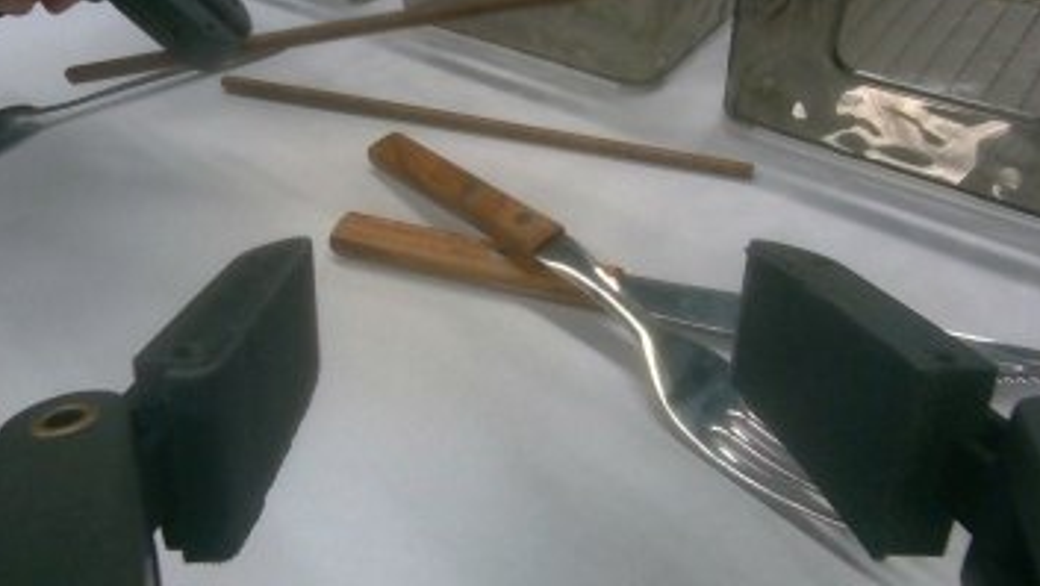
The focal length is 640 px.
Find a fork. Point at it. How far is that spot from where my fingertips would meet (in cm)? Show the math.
Where the fingertips would meet: at (518, 270), depth ~ 11.2 cm
Fork: at (726, 434), depth ~ 15.4 cm
Ahead = object depth - fingertip depth = 15.4 - 11.2 = 4.2 cm
Right of the fingertips ~ 5.4 cm
Down from the fingertips ~ 4.2 cm
Total distance = sqrt(ahead**2 + right**2 + down**2) = sqrt(4.2**2 + 5.4**2 + 4.2**2) = 8.0 cm
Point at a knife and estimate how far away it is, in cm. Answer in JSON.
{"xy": [369, 239], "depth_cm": 21.1}
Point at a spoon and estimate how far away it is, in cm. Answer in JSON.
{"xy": [10, 122], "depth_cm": 33.5}
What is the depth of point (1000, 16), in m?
0.155
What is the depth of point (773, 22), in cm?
19.5
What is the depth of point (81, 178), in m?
0.290
